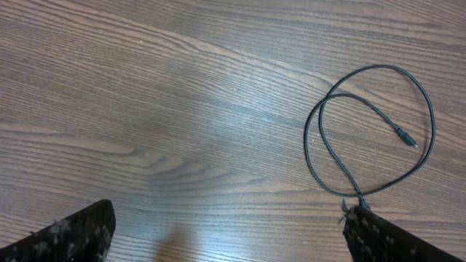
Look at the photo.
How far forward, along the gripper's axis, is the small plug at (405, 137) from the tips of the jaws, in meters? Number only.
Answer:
0.243
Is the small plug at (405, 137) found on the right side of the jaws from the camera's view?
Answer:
yes
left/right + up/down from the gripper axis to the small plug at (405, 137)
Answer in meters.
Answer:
0.258 right, then 0.091 down
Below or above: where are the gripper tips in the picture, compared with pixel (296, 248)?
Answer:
above
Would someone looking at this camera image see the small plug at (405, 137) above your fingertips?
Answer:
yes
